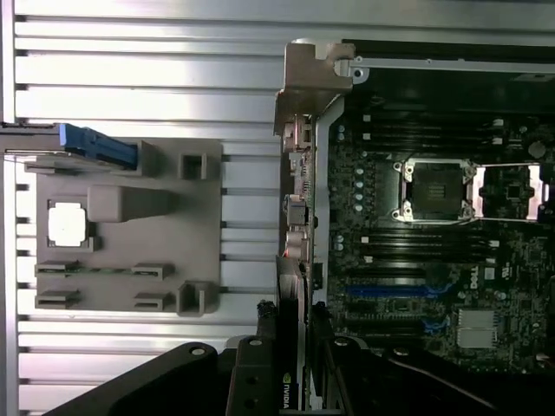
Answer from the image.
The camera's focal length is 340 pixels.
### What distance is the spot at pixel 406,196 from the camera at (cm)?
38.9 centimeters

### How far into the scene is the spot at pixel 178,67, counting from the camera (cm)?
40.4 centimeters

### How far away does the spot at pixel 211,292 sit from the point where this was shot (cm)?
40.7 centimeters

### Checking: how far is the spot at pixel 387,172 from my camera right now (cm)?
39.0 centimeters

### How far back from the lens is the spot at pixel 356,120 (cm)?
38.5 centimeters

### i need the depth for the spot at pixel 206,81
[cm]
40.4 centimeters

